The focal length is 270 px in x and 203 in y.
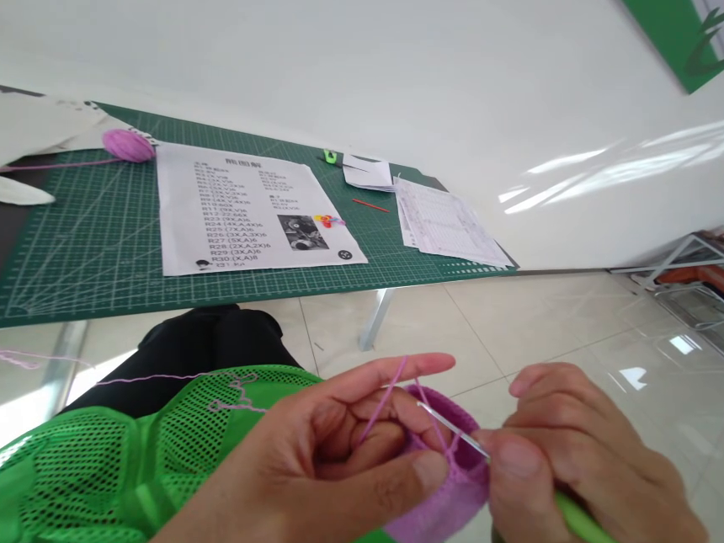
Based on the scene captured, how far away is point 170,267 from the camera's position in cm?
25.7

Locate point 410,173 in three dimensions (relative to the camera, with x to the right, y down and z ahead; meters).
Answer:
(0.116, -0.311, 0.624)

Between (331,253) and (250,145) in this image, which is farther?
(250,145)

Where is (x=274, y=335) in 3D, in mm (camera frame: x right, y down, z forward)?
(-163, 161, 523)

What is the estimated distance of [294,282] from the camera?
0.961ft

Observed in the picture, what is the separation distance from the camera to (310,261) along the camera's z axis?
32.1 centimetres

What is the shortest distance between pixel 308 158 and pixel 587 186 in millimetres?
1037

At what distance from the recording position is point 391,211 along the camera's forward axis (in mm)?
470

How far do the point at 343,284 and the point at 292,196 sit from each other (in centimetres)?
20.0

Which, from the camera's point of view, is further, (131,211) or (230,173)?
(230,173)

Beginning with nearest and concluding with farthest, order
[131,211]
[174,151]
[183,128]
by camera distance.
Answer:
[131,211] → [174,151] → [183,128]

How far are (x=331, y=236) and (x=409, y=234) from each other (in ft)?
0.459

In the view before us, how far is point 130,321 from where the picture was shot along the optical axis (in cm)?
88.8

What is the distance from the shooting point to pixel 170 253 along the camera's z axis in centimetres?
26.9

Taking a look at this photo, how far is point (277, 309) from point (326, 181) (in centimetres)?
76.7

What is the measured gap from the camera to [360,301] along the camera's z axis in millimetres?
1201

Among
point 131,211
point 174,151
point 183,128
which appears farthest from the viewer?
point 183,128

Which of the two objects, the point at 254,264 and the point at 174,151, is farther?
the point at 174,151

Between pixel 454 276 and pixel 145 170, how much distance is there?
433mm

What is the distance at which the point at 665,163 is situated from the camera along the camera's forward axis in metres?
0.895

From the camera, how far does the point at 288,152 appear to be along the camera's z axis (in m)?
0.493

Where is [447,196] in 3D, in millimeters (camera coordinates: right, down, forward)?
(203, -237, 614)

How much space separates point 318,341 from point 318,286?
2.592ft
